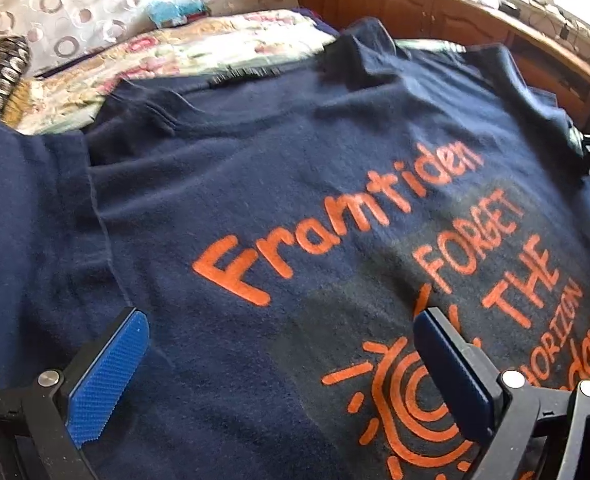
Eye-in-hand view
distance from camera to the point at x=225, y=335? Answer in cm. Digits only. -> 11.7
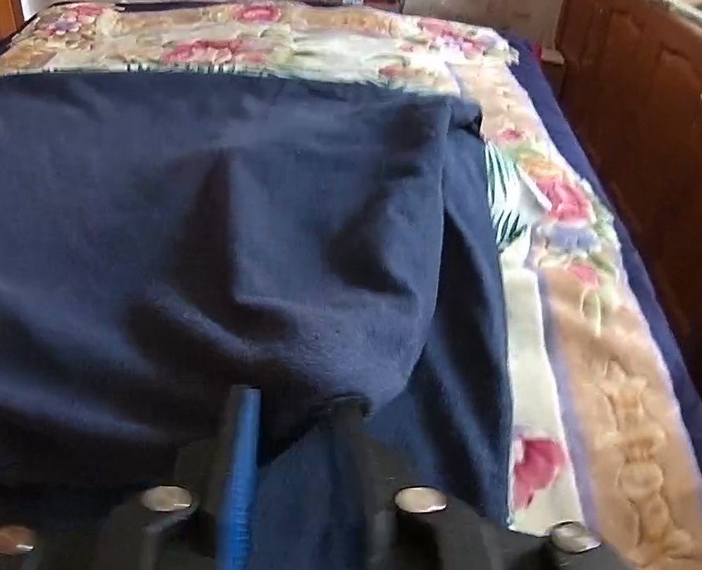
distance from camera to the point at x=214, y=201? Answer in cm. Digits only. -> 24.2
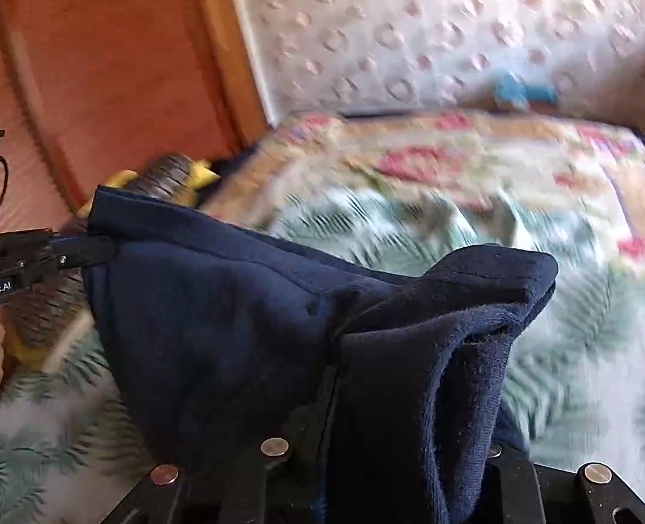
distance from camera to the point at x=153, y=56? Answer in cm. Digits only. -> 99.2
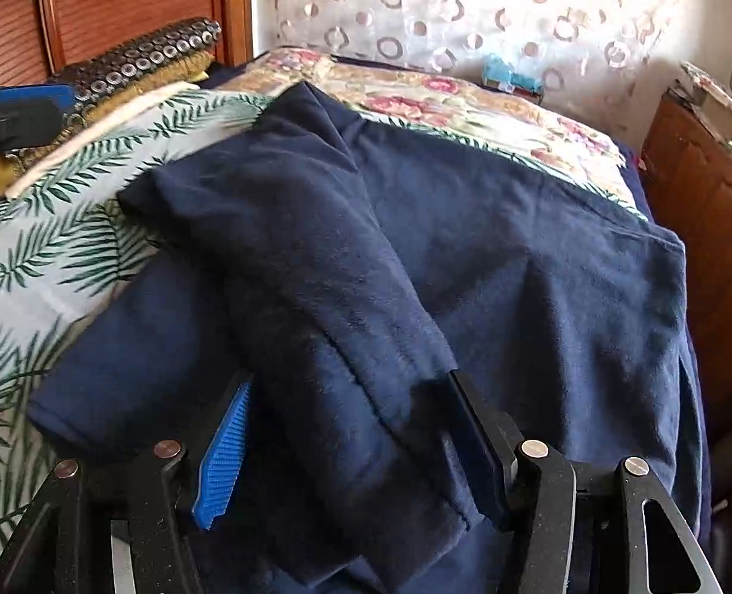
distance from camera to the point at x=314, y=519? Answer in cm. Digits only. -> 11.1
